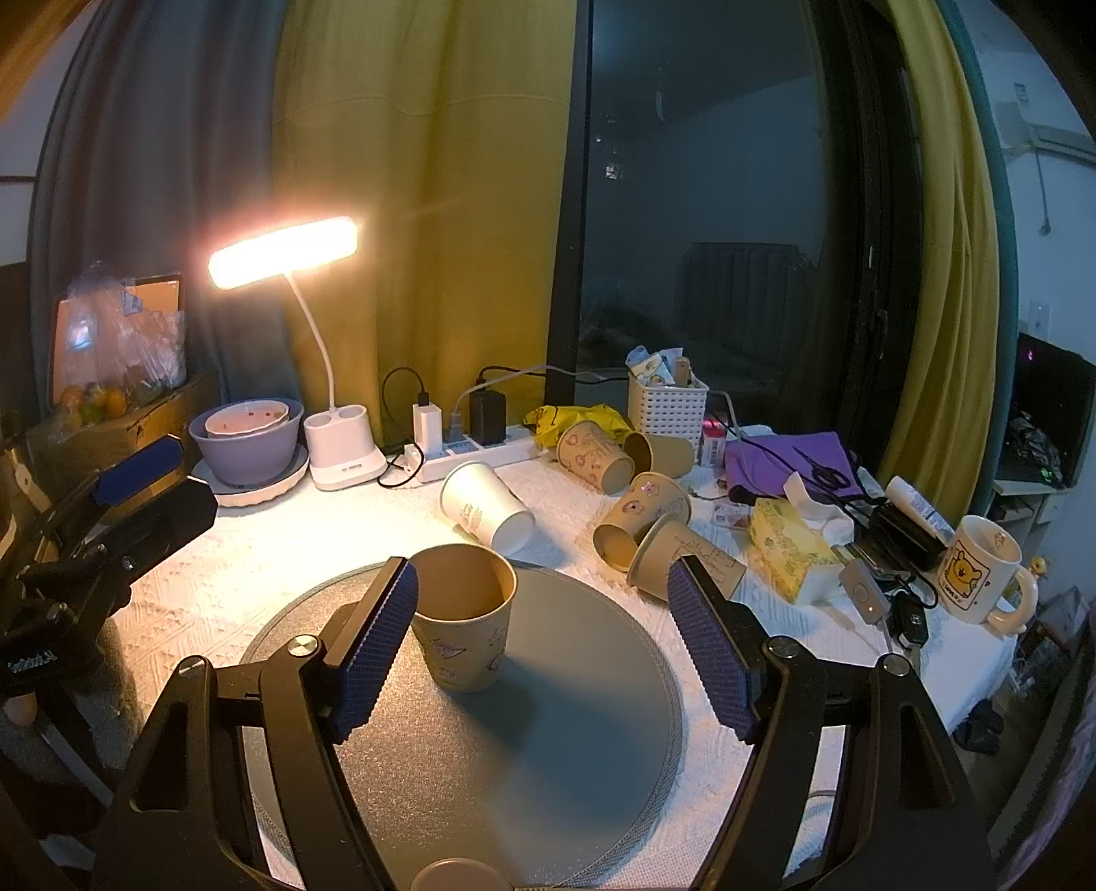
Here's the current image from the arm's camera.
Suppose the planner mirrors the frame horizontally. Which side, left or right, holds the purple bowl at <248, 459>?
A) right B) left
A

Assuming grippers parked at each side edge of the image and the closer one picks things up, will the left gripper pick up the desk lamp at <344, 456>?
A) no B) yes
B

